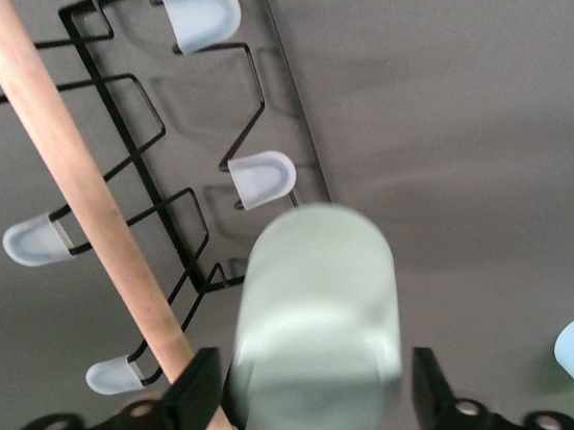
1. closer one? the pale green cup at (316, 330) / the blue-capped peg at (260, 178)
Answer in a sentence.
Depth-wise, of the pale green cup at (316, 330) and the blue-capped peg at (260, 178), the nearer is the pale green cup.
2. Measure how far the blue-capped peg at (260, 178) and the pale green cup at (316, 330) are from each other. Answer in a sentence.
The vector from the blue-capped peg at (260, 178) to the pale green cup at (316, 330) has a length of 3 in.
